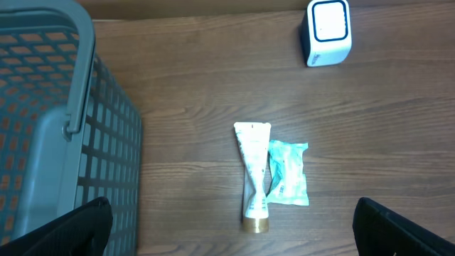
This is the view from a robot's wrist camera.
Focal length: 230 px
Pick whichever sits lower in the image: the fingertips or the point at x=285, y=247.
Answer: the point at x=285, y=247
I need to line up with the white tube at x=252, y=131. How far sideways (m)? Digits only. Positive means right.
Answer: 0.047
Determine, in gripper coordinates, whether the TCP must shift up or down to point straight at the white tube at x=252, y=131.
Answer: down
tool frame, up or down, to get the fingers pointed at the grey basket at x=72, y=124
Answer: down
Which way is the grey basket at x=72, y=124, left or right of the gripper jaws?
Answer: left
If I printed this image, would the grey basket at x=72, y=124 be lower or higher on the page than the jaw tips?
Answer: higher
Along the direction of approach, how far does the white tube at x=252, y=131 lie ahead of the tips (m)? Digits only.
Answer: 0.350
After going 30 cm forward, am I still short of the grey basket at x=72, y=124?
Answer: no
